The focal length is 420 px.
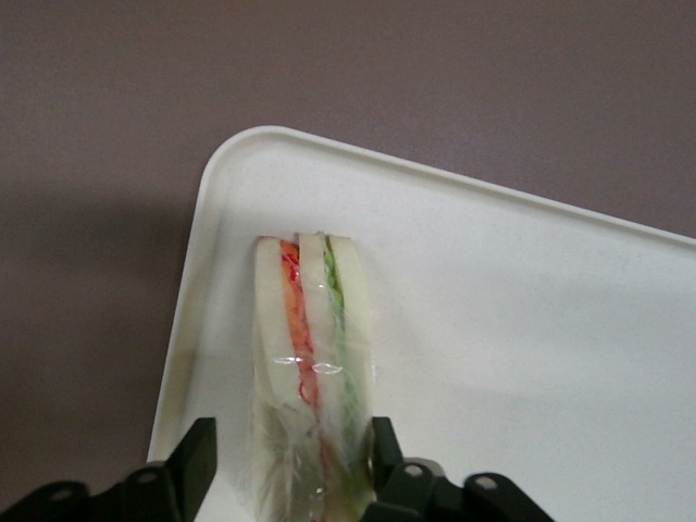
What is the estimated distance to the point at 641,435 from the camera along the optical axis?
0.256 metres

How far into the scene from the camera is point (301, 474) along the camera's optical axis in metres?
0.141

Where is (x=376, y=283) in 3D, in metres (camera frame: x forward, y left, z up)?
(0.224, -0.014, -0.009)

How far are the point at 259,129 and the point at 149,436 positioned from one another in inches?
6.70

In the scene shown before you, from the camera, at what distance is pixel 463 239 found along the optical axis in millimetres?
226

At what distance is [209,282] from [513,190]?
0.165 metres

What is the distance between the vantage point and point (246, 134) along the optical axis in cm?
20.1

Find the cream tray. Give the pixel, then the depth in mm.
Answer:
[521,327], 237 mm

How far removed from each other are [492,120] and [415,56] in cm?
5.1

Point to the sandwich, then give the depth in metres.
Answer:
(310, 358), 0.151 metres

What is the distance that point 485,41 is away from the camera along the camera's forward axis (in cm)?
21.4

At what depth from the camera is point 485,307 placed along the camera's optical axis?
23.3cm

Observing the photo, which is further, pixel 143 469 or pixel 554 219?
pixel 554 219

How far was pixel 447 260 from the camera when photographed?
22.7cm

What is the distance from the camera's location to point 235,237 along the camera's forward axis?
0.213 metres

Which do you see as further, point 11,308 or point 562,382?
point 562,382

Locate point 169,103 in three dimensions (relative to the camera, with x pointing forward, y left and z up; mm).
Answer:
(203, 88, 79)

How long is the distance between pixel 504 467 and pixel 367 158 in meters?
0.195

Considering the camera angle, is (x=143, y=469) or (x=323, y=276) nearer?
(x=143, y=469)
